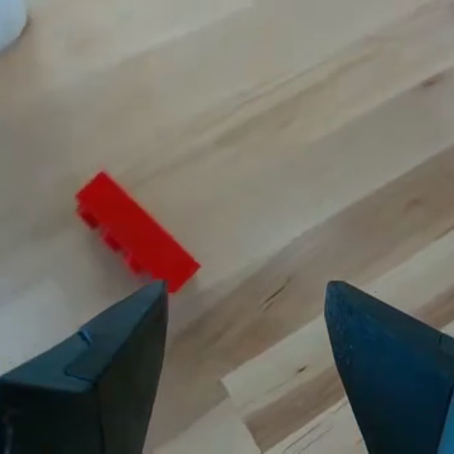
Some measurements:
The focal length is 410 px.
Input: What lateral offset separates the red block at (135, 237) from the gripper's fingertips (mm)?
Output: left: 49
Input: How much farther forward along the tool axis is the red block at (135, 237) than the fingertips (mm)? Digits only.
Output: 86
